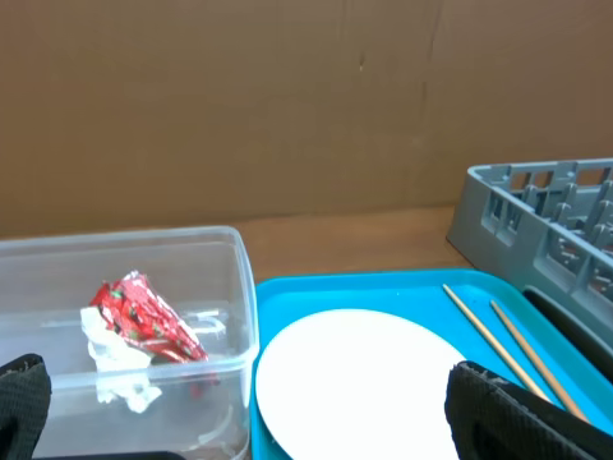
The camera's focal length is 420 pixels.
Input: Along the approach direction, how far must the gripper still advance to reach the red snack wrapper at [142, 318]? [centimetres]
Output: around 21.2 cm
Input: Approach-axis distance from fingertips to the large teal plastic tray at [404, 294], please. [centimetres]
Output: around 32.4 cm
